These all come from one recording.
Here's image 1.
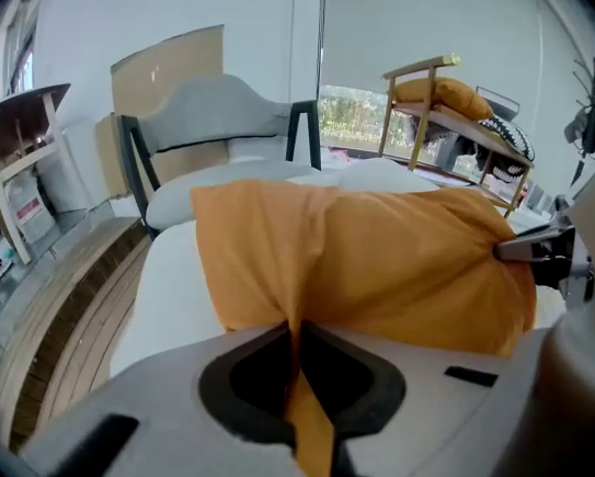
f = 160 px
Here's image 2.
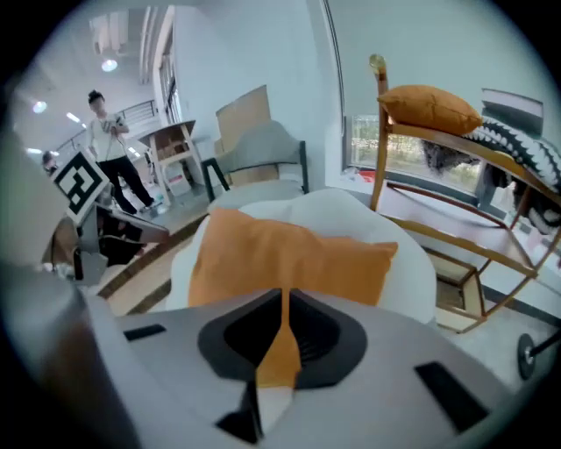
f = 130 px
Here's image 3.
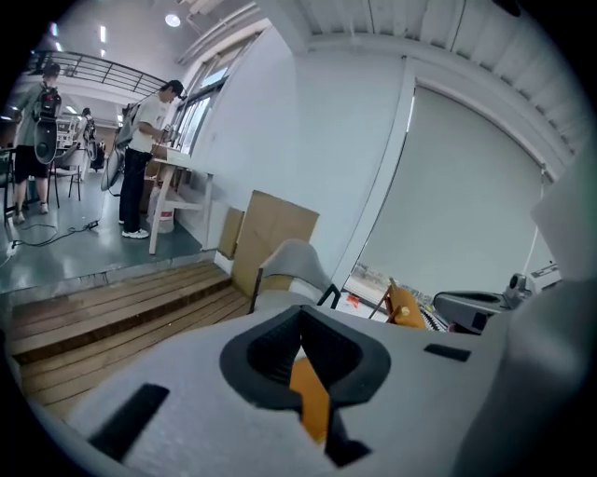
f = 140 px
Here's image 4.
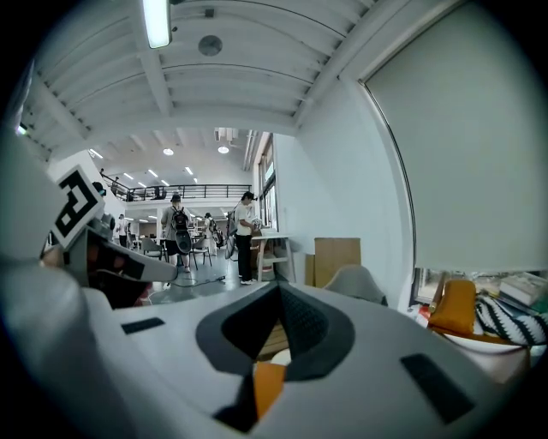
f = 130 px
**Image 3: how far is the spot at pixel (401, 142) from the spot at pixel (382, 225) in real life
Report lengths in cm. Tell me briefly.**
About 61.1 cm.

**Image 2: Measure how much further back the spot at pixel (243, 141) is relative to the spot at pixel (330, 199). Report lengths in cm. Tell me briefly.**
Around 35.4 cm deeper.

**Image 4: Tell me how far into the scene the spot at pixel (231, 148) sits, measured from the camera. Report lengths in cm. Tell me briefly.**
Estimated at 637.6 cm.

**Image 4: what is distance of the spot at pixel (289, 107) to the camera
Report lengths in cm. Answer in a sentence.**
The camera is 159.3 cm from the spot at pixel (289, 107).

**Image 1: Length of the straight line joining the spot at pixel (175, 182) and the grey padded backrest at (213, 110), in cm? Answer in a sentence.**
My estimate is 33.0 cm.

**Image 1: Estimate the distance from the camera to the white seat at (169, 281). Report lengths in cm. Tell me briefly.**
Roughly 19.9 cm from the viewpoint.

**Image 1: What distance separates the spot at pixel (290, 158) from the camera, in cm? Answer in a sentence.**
The camera is 58.8 cm from the spot at pixel (290, 158).

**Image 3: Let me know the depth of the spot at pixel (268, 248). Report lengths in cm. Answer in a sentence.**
It's 112.8 cm away.

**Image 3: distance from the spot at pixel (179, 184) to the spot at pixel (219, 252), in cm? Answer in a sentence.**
They're about 108.3 cm apart.

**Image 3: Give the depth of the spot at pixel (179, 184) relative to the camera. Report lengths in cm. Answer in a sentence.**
It's about 140.8 cm away.

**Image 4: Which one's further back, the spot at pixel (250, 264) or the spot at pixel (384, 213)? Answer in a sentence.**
It would be the spot at pixel (250, 264).

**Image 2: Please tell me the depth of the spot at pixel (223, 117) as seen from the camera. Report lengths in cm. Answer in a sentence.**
It's 86.4 cm away.

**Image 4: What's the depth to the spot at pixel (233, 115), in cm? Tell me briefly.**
145.7 cm, roughly.

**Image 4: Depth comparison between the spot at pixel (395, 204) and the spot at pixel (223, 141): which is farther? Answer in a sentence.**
That's the spot at pixel (223, 141).

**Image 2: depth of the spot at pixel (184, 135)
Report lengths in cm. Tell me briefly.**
About 95.1 cm.

